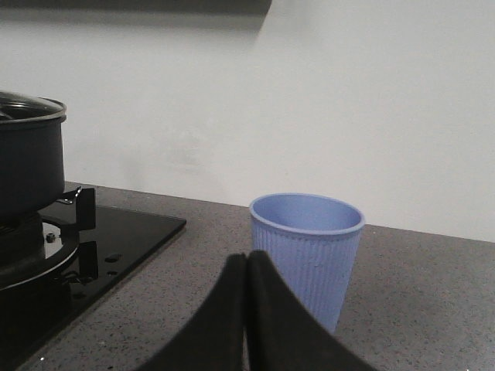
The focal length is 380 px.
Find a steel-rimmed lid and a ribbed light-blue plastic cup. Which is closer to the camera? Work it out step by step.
Steel-rimmed lid: pixel (18, 107), depth ≈ 41.7 cm
Ribbed light-blue plastic cup: pixel (308, 233), depth ≈ 23.4 cm
Depths: 23.4 < 41.7
Closer: ribbed light-blue plastic cup
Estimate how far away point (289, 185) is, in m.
0.58
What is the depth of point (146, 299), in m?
0.34
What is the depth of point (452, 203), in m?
0.53
